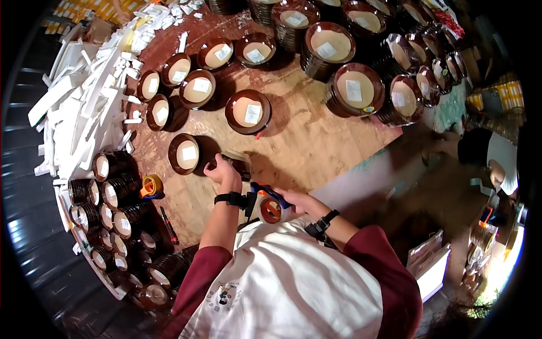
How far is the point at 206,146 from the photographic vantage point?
72.3cm

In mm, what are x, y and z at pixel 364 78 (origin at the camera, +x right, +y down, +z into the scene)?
(332, -294, 459)

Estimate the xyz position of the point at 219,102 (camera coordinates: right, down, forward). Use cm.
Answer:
(-20.0, -27.8, 69.6)

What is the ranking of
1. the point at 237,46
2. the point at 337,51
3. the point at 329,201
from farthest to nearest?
1. the point at 329,201
2. the point at 237,46
3. the point at 337,51

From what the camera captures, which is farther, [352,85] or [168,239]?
[168,239]

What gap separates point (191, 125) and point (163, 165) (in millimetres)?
254

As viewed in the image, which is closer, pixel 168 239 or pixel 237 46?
pixel 237 46

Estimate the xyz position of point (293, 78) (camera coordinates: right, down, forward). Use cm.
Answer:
(11.5, -37.0, 66.0)

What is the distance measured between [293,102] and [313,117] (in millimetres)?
103

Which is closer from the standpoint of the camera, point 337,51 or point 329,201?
point 337,51

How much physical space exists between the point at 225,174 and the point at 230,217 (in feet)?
0.445

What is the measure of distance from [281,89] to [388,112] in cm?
43.8

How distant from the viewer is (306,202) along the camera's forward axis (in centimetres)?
51.0

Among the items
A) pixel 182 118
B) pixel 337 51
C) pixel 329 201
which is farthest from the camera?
pixel 329 201

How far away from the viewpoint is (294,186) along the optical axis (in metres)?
0.703

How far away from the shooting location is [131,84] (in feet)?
2.405

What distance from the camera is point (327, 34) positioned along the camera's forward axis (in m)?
0.434

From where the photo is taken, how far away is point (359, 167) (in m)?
1.451

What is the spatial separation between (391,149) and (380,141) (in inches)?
45.08

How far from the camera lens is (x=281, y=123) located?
68.3 centimetres

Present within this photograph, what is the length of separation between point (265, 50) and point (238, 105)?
26.8 cm

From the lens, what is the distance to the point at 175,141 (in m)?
0.641

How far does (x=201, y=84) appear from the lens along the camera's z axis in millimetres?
633
